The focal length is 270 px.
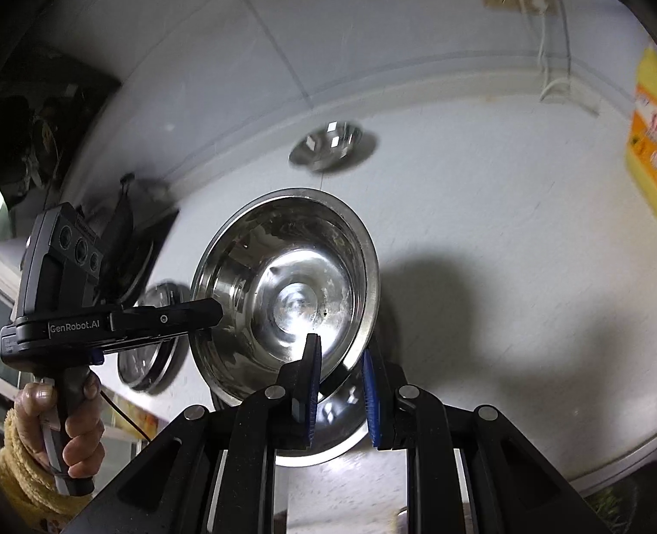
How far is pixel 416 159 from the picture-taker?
1.096ft

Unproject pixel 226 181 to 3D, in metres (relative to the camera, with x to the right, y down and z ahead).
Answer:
(-0.238, -0.199, 0.566)

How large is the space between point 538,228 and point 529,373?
5.80 inches

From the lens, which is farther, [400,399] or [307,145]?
[307,145]

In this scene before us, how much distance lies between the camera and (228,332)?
0.565 feet

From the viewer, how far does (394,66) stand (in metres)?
0.371

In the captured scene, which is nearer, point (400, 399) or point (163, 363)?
point (400, 399)

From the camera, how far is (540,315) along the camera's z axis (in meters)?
0.171

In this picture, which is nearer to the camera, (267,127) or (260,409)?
(260,409)

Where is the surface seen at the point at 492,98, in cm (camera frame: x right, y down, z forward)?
(30.2, -31.9, 35.2)

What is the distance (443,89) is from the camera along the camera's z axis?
1.246 feet

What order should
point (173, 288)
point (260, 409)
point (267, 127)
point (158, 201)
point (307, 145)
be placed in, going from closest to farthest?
point (260, 409)
point (173, 288)
point (307, 145)
point (267, 127)
point (158, 201)

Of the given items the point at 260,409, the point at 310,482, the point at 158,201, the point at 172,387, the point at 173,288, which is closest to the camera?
the point at 260,409

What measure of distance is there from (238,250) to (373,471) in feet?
0.667

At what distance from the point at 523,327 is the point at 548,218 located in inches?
5.07

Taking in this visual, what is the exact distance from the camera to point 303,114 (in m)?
0.475

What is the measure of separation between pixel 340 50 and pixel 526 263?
1.461 ft

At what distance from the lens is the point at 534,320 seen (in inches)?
6.75

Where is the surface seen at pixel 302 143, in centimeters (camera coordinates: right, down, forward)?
(-4.5, -21.5, 42.9)

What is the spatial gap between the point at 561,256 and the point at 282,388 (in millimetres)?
266

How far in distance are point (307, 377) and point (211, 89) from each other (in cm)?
57.7

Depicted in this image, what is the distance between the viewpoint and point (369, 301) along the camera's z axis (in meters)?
0.120

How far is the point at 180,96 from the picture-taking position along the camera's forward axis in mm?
425
